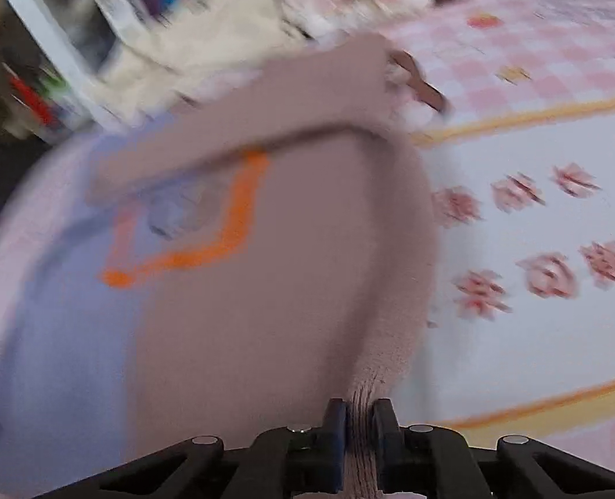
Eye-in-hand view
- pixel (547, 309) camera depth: 18 centimeters
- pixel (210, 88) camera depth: 52 centimeters
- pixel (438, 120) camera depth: 30 centimeters
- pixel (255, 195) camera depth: 31 centimeters
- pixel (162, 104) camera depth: 54 centimeters
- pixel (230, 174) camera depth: 34 centimeters
